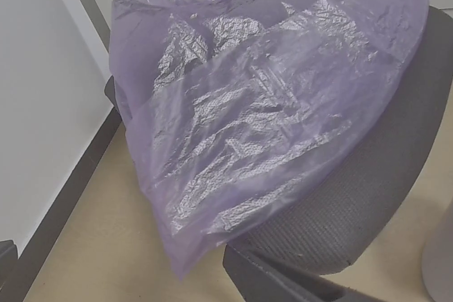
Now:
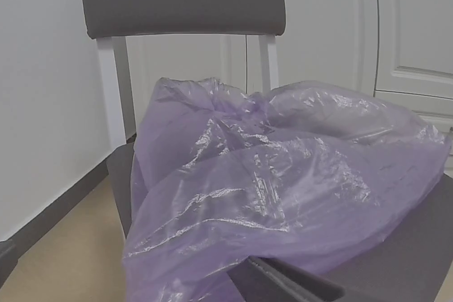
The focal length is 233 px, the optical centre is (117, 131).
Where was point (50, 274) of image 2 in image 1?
[97, 227]
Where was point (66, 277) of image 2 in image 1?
[111, 224]
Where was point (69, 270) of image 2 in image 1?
[112, 217]
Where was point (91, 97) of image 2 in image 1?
[77, 56]
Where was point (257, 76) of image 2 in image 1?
out of view
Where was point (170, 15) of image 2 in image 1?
out of view
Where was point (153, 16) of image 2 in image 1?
out of view
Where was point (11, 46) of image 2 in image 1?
out of view
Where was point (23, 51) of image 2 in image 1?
out of view
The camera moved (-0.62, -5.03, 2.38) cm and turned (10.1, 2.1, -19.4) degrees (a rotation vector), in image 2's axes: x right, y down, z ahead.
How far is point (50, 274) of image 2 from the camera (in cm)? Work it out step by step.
Match in image 1: (97, 227)
Lens distortion: too large to triangulate
Estimated depth: about 60.9 cm
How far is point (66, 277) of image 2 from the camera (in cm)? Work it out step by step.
Match in image 1: (111, 224)
Lens distortion: too large to triangulate
Estimated depth: about 59.8 cm
